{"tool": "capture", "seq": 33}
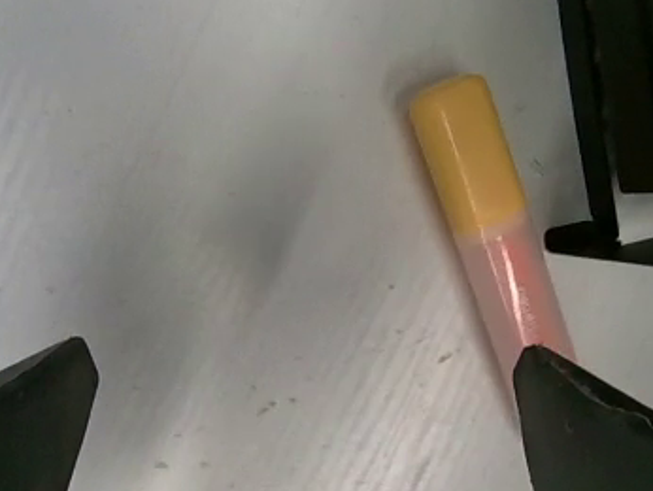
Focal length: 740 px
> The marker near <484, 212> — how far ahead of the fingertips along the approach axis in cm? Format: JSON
{"result_cm": 6.3}
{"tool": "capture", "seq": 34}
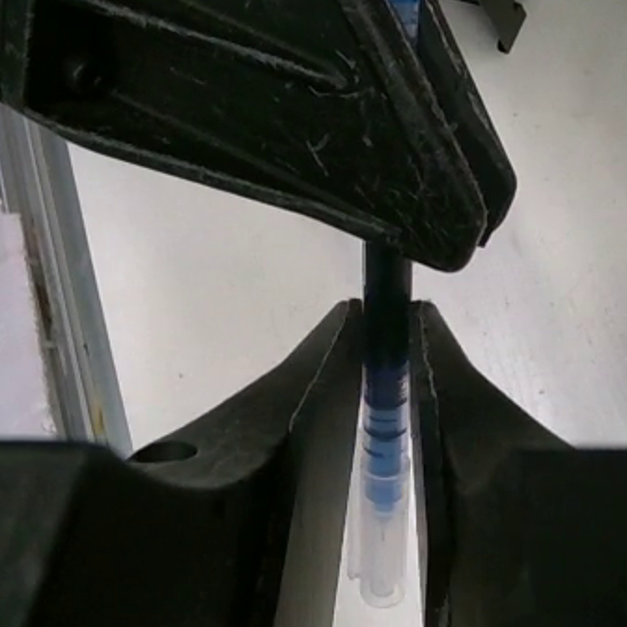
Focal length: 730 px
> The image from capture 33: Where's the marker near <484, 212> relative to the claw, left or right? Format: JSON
{"result": "right"}
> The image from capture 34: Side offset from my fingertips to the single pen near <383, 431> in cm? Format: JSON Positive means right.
{"right_cm": -0.1}
